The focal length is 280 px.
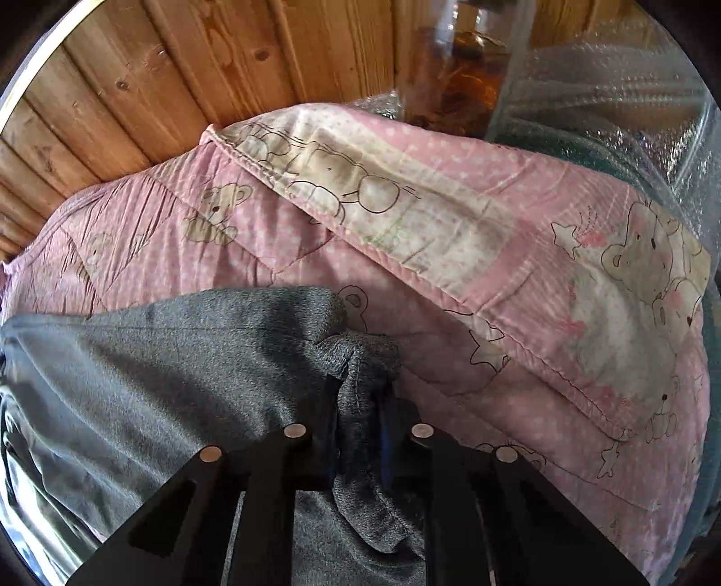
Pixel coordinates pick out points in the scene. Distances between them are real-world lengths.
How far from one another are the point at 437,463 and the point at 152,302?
0.672ft

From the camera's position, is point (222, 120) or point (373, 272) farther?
point (222, 120)

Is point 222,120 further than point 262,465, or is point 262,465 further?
point 222,120

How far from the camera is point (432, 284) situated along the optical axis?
0.142m

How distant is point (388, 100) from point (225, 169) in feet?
0.506

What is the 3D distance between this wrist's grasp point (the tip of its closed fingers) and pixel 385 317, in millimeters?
35

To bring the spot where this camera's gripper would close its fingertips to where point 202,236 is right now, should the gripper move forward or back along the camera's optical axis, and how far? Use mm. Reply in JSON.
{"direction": "forward", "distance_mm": 43}

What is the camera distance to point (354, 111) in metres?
0.150

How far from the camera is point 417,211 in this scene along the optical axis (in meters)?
0.144

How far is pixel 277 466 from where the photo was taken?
2.44 inches

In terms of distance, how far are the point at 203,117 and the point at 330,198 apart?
193 mm

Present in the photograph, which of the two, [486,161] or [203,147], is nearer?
[486,161]

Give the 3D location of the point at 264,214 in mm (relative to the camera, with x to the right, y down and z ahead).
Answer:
(-62, -60, 169)

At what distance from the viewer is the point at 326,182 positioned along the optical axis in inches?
6.27

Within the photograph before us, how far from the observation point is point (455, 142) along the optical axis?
0.437 ft

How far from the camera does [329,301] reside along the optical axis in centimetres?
12.8

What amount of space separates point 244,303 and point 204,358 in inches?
1.56

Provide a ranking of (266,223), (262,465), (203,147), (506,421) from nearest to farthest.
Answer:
(262,465), (506,421), (266,223), (203,147)

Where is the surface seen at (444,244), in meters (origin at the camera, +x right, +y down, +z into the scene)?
(0.047, -0.032, 0.140)

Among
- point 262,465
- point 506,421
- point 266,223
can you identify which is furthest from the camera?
point 266,223

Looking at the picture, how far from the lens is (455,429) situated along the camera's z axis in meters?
0.115

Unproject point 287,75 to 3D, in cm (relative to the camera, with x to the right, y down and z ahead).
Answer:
(-6.3, -20.8, 17.9)

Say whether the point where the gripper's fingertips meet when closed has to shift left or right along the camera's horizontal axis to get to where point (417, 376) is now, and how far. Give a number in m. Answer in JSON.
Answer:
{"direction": "right", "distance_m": 0.027}

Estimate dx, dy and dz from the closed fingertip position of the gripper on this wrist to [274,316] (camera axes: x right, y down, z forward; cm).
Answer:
(-4.2, -3.1, 0.1)

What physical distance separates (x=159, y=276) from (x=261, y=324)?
0.113 metres

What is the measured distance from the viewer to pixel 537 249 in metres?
0.134

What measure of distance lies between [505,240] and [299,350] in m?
0.125
